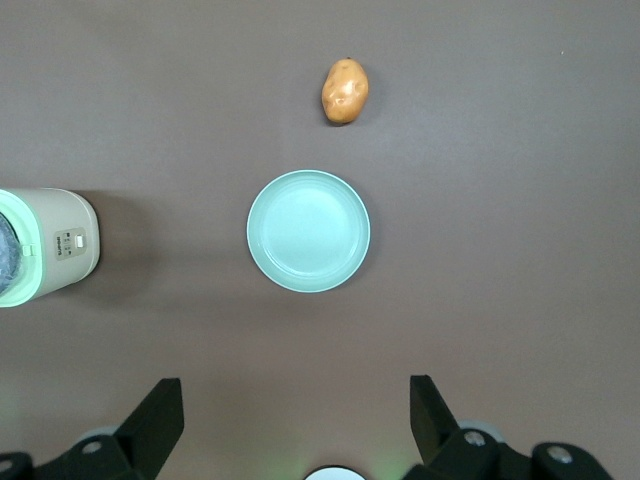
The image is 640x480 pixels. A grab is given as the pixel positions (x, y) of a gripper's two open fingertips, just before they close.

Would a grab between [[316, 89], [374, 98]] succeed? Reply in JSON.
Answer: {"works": true}

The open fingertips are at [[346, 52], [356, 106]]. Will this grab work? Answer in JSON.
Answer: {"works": false, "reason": "finger_hits_object"}

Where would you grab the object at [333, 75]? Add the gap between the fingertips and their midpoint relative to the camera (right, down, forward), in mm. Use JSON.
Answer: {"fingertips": [[319, 82], [371, 105]], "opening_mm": 86, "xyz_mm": [32, -224, 585]}

